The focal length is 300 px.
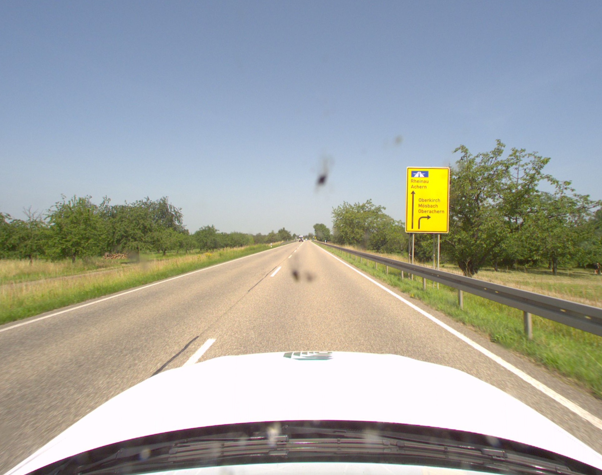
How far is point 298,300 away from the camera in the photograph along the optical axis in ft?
24.8

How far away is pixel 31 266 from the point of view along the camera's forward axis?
25.0 metres

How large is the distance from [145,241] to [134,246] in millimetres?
2687

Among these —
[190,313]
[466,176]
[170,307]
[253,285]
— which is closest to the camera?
[190,313]

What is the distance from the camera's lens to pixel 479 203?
14.7 metres

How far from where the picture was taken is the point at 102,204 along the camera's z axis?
2427 inches

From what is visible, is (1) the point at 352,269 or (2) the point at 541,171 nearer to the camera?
(2) the point at 541,171

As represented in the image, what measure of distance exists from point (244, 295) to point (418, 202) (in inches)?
312

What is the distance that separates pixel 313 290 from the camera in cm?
896

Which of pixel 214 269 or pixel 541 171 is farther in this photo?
pixel 214 269

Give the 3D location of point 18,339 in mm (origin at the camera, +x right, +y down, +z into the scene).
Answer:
(-4447, 1581, 4771)

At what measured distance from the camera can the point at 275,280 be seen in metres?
11.1

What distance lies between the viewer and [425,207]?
1205 centimetres

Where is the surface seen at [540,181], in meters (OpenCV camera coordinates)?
(8.62, -2.00, 10.72)

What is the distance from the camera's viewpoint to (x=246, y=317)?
19.7ft

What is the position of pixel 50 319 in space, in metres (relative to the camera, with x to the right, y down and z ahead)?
(-4.88, 1.59, 5.91)

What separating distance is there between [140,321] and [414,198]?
10.4 m

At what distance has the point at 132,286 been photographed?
9875 mm

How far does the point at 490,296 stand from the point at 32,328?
801 centimetres

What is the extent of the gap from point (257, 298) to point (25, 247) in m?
40.4

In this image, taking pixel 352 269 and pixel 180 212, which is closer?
pixel 352 269

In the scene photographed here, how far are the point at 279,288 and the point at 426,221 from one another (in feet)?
21.8

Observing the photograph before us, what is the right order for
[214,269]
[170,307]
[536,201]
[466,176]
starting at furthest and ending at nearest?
1. [214,269]
2. [466,176]
3. [536,201]
4. [170,307]
